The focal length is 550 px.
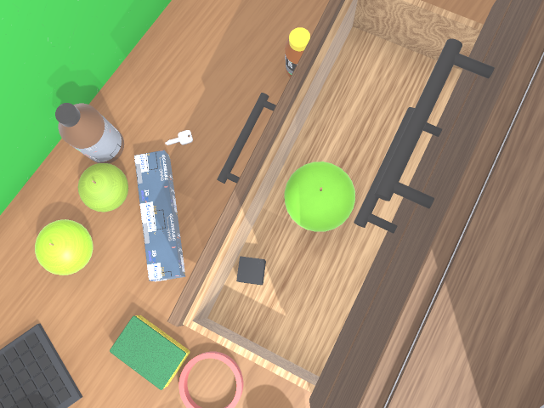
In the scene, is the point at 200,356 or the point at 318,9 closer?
the point at 200,356

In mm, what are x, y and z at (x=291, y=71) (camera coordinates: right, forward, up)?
(29, 852, 205)

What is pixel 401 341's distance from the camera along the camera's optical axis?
0.29 meters

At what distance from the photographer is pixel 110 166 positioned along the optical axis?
2.664ft

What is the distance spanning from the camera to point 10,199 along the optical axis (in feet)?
2.82

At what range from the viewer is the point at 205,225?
2.767ft

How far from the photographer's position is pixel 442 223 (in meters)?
0.30

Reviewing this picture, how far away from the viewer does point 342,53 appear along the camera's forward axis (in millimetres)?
730

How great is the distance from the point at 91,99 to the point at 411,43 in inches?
19.94

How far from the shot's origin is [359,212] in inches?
19.41

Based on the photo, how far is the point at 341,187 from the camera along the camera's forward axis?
2.053ft

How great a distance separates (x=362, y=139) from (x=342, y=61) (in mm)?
110

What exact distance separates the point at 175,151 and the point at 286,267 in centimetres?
29.9

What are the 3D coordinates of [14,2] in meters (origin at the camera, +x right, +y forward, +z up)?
(-0.298, 0.619, 0.233)

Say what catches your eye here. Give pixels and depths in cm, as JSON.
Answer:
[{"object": "block", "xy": [251, 270], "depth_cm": 65.5}, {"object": "box", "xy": [159, 216], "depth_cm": 80.9}, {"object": "bottle", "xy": [89, 133], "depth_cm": 75.4}, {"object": "key", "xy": [181, 138], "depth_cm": 86.6}]

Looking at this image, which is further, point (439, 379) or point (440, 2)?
point (440, 2)

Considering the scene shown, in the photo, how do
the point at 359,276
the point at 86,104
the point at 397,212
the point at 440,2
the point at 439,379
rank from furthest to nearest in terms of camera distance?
the point at 440,2 → the point at 86,104 → the point at 359,276 → the point at 397,212 → the point at 439,379

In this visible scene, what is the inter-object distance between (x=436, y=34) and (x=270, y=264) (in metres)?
0.34
